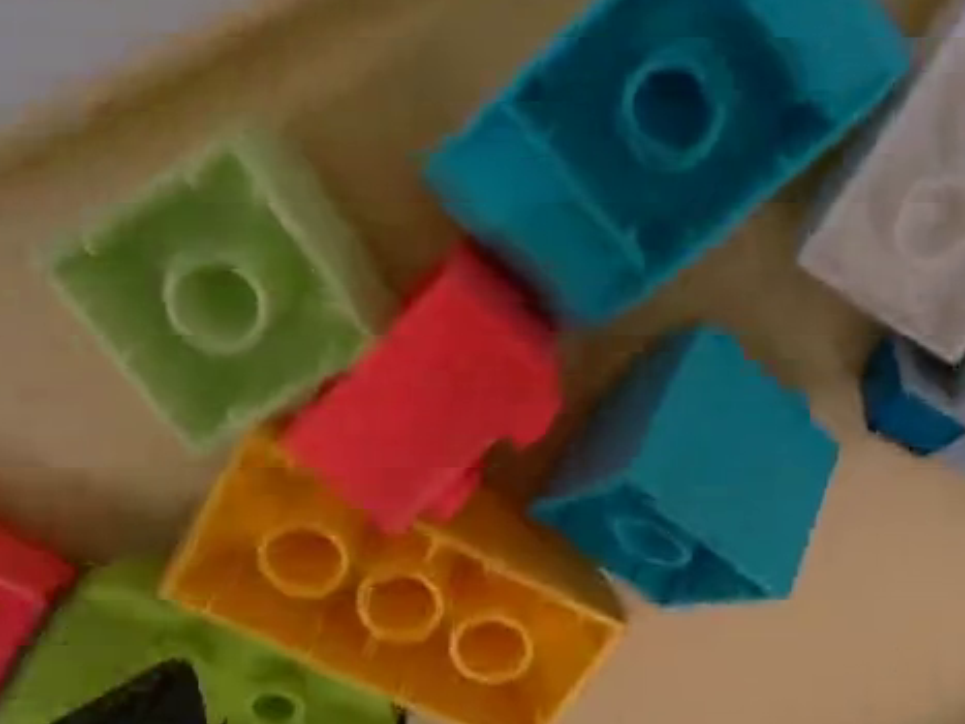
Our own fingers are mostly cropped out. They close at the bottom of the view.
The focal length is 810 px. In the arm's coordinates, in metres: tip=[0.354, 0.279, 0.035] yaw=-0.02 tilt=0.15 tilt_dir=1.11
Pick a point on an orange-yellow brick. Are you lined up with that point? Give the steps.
Orange-yellow brick: at (401, 613)
Spot straight below the gripper: (584, 550)
Error right in the picture: about -0.029 m
Error up in the picture: about -0.009 m
Picture right, in the arm's axes = (cos(yaw), sin(yaw)) = (cos(-0.02), sin(-0.02)) = (1.000, -0.020)
Picture up, in the arm's axes = (-sin(yaw), cos(yaw)) = (0.020, 1.000)
Move = error right * picture right + error up * picture up = -0.029 * (1.000, -0.020) + (-0.009) * (0.020, 1.000) = (-0.029, -0.008) m
Target = tip + move = (0.354, 0.279) + (-0.029, -0.008) = (0.325, 0.271) m
Length of the move = sqrt((-0.029)^2 + (-0.008)^2) = 0.030 m
Lined up (within 0.02 m)? 0.030 >= 0.02, so no
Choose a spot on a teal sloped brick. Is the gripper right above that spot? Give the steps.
Teal sloped brick: at (693, 468)
Spot straight below the gripper: (584, 550)
Error right in the picture: about 0.015 m
Error up in the picture: about 0.018 m
Picture right, in the arm's axes = (cos(yaw), sin(yaw)) = (cos(-0.02), sin(-0.02)) = (1.000, -0.020)
Picture up, in the arm's axes = (-sin(yaw), cos(yaw)) = (0.020, 1.000)
Move = error right * picture right + error up * picture up = 0.015 * (1.000, -0.020) + 0.018 * (0.020, 1.000) = (0.015, 0.018) m
Target = tip + move = (0.354, 0.279) + (0.015, 0.018) = (0.369, 0.297) m
Length of the move = sqrt(0.015^2 + 0.018^2) = 0.023 m
Lined up (within 0.02 m)? 0.023 >= 0.02, so no
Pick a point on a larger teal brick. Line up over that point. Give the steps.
Larger teal brick: at (668, 106)
Spot straight below the gripper: (584, 550)
Error right in the picture: about 0.012 m
Error up in the picture: about 0.066 m
Picture right, in the arm's axes = (cos(yaw), sin(yaw)) = (cos(-0.02), sin(-0.02)) = (1.000, -0.020)
Picture up, in the arm's axes = (-sin(yaw), cos(yaw)) = (0.020, 1.000)
Move = error right * picture right + error up * picture up = 0.012 * (1.000, -0.020) + 0.066 * (0.020, 1.000) = (0.013, 0.066) m
Target = tip + move = (0.354, 0.279) + (0.013, 0.066) = (0.367, 0.345) m
Length of the move = sqrt(0.013^2 + 0.066^2) = 0.067 m
Already lined up (within 0.02 m)? 0.067 >= 0.02, so no
